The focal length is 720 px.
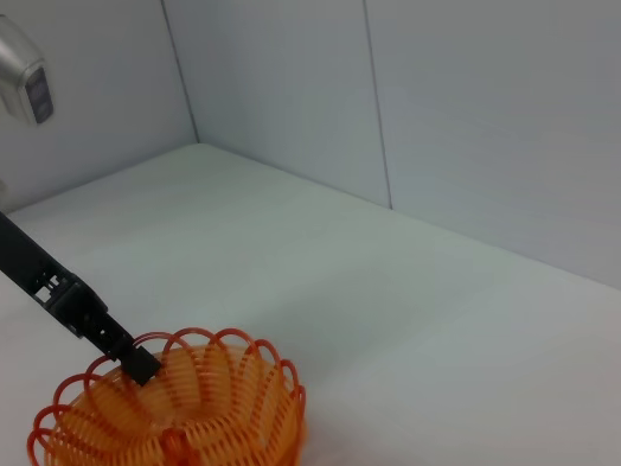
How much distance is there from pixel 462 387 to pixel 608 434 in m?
0.083

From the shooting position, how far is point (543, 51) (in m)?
0.462

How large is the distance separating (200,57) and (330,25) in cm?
27.5

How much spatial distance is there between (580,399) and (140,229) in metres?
0.470

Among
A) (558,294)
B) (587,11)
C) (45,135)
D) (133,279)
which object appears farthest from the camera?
(45,135)

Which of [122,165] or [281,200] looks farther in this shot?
[122,165]

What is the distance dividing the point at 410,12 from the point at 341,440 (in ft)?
1.046

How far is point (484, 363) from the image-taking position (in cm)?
44.9

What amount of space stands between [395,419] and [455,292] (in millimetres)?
137

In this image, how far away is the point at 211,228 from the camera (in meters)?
0.702

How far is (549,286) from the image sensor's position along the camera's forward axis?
511 millimetres

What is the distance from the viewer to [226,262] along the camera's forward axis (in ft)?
2.070

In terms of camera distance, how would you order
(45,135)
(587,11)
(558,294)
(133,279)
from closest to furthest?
(587,11) → (558,294) → (133,279) → (45,135)

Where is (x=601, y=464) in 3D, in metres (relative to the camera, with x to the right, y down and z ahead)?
(0.144, 0.115, 0.365)

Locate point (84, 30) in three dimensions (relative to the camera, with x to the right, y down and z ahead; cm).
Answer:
(-27.1, -24.4, 86.0)

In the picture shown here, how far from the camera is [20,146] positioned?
2.801ft

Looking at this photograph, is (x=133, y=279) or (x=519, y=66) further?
(x=133, y=279)

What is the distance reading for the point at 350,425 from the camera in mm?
420

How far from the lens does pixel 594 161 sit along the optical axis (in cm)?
46.6

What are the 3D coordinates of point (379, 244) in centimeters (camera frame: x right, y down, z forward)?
(5.9, 1.0, 60.9)

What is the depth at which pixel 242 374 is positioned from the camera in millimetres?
435

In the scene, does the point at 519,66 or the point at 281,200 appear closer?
the point at 519,66

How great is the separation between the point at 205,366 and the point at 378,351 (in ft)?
0.380
